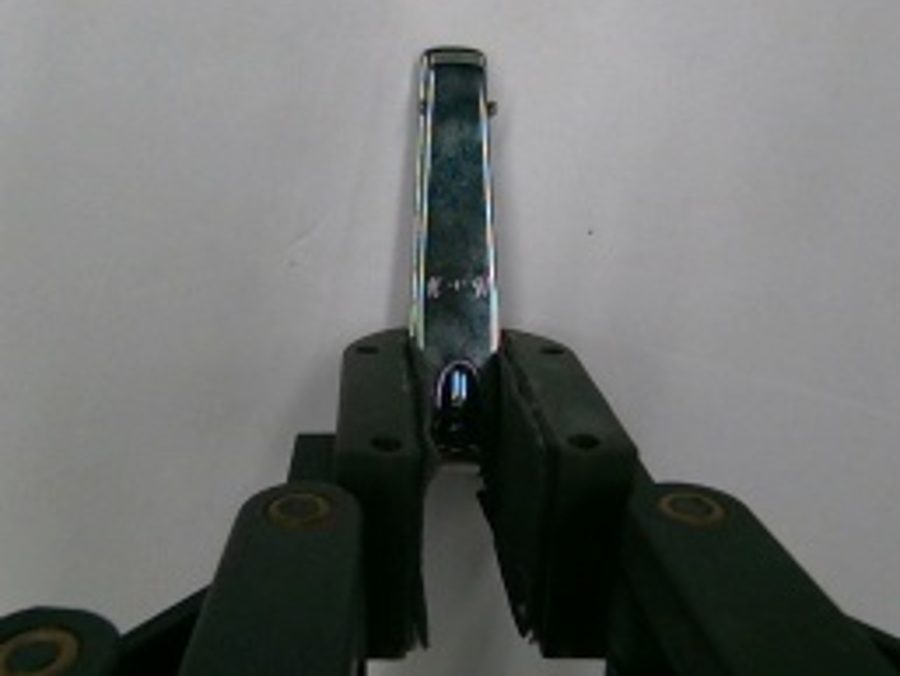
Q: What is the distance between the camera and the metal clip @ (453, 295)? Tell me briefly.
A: Looking through the camera, the metal clip @ (453, 295) is about 9.5 centimeters away.
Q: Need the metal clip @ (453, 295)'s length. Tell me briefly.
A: The maximum extent of the metal clip @ (453, 295) is roughly 5.5 centimeters.
